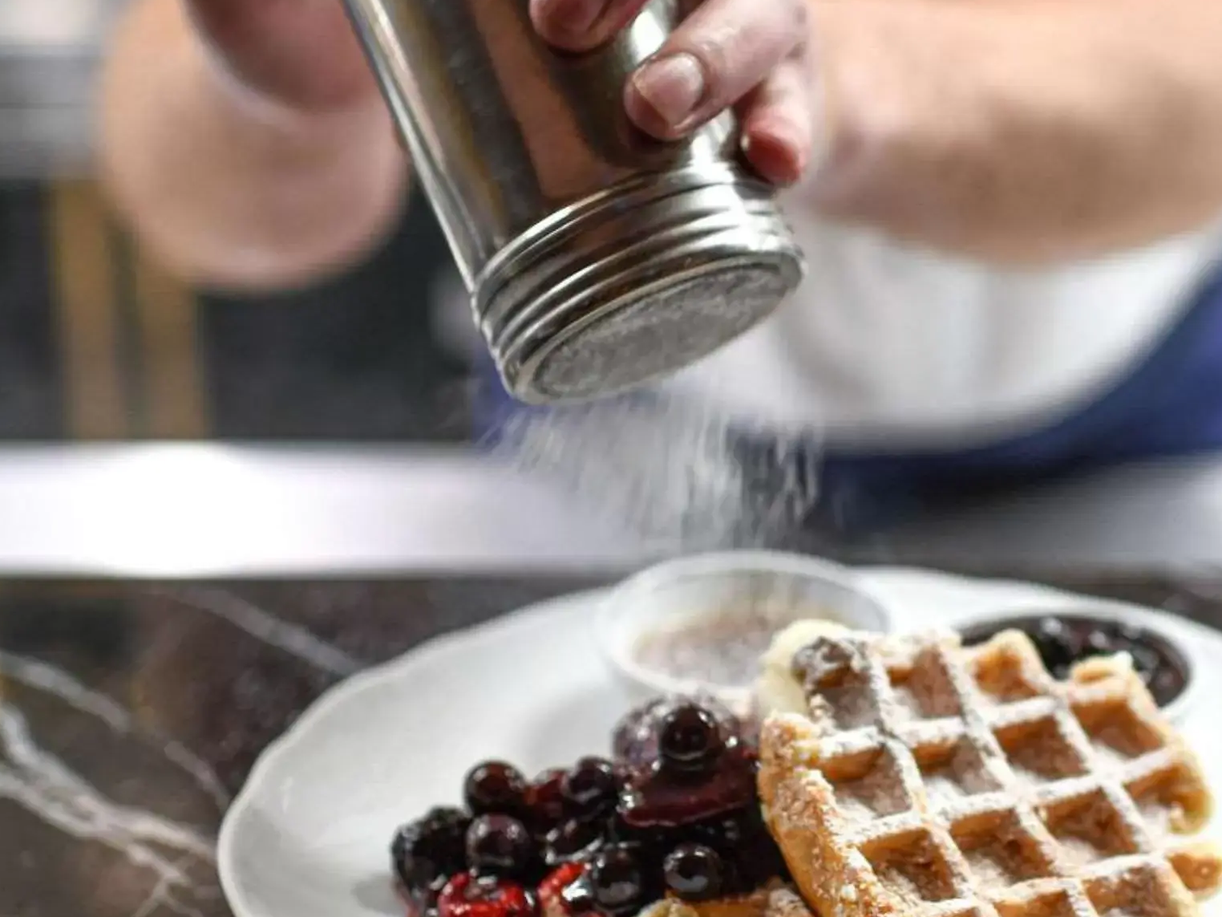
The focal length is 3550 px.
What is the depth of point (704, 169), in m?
0.733
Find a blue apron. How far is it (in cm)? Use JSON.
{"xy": [1127, 425], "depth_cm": 126.2}
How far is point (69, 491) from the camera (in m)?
1.073
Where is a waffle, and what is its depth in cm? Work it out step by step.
Location: (983, 813)
Edge pixels: (762, 740), (1214, 885)
Apparent span = sqrt((1214 - 762)**2 + (885 - 740)**2) = 475 px
True span ~ 10.6 cm
Depth = focal length * true span / apparent span = 3550 * 10.6 / 475 = 79.2 cm
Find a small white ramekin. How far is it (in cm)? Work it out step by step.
Location: (726, 591)
Edge pixels: (598, 630), (865, 584)
Apparent span = sqrt((865 - 598)**2 + (630 - 584)**2) = 271 px
True span ~ 7.0 cm
Depth = focal length * true span / apparent span = 3550 * 7.0 / 271 = 91.7 cm
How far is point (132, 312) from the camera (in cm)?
173.7
